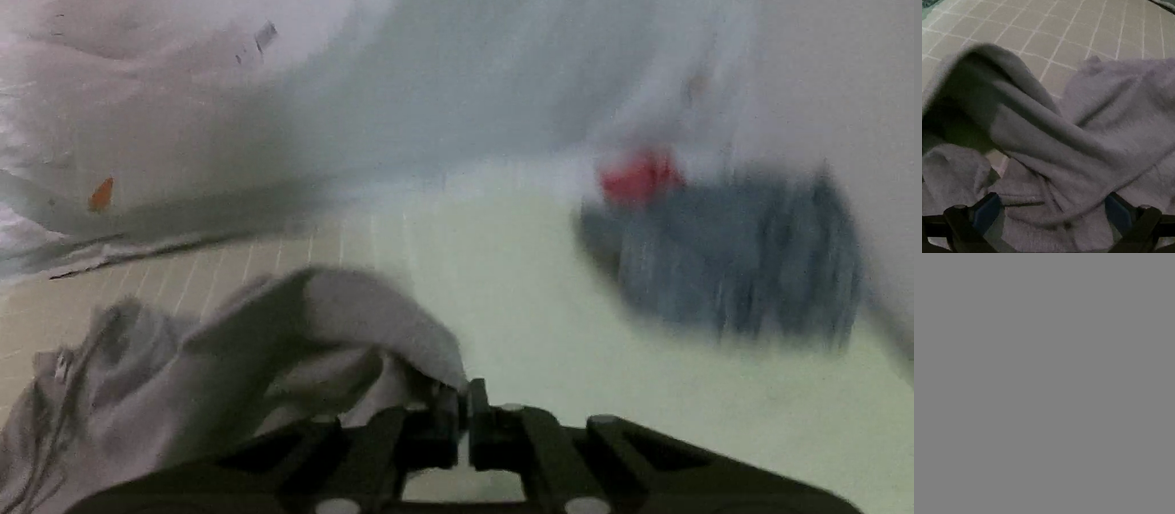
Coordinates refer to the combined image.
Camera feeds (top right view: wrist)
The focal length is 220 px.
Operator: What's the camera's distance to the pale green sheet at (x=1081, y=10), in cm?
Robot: 31 cm from the camera.
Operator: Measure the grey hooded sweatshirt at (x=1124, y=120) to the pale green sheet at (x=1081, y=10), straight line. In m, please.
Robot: Best guess: 0.23 m.
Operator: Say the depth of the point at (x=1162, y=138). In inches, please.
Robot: About 6 in from the camera.
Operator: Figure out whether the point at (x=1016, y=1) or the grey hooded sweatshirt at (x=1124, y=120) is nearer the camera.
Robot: The nearer one is the grey hooded sweatshirt at (x=1124, y=120).
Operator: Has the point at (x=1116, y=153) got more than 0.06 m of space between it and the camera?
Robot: yes
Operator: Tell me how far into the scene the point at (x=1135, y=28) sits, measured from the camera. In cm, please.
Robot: Looks like 31 cm.
